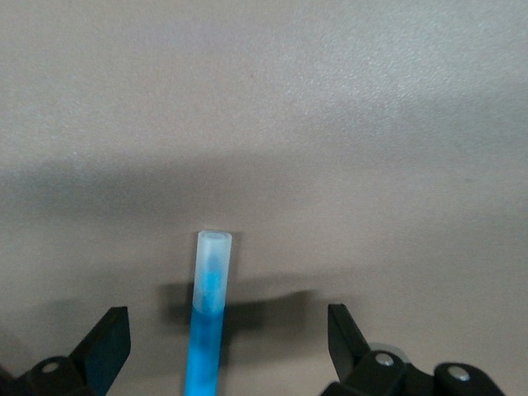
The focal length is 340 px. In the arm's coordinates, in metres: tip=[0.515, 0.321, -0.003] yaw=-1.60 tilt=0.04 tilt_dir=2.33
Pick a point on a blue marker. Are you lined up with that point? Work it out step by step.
Blue marker: pixel (213, 243)
Going straight down, the gripper lands at: (229, 310)
Offset right in the image ≈ -0.005 m
Offset up in the image ≈ 0.036 m
Image right, in the arm's axes = (cos(yaw), sin(yaw)) = (cos(-1.60), sin(-1.60)) = (-0.029, -1.000)
Image up, in the arm's axes = (-sin(yaw), cos(yaw)) = (1.000, -0.029)
Move = offset right · image right + offset up · image up = -0.005 · (-0.029, -1.000) + 0.036 · (1.000, -0.029) = (0.036, 0.004) m
New position = tip + move = (0.515, 0.321) + (0.036, 0.004) = (0.551, 0.325) m
Length of the move = √(0.036² + 0.004²) = 0.036 m
Lined up (within 0.02 m)? 0.036 ≥ 0.02, so no
